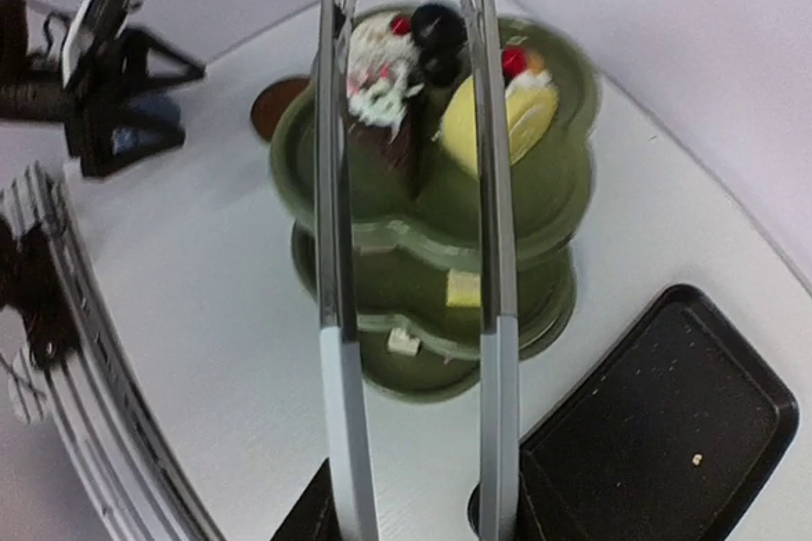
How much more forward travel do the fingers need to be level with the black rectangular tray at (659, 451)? That'd be 8.3 in.
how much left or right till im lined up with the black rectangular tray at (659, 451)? Should be 9.3 in right.
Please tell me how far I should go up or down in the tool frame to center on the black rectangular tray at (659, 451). It's 11.7 in down in the gripper's frame.
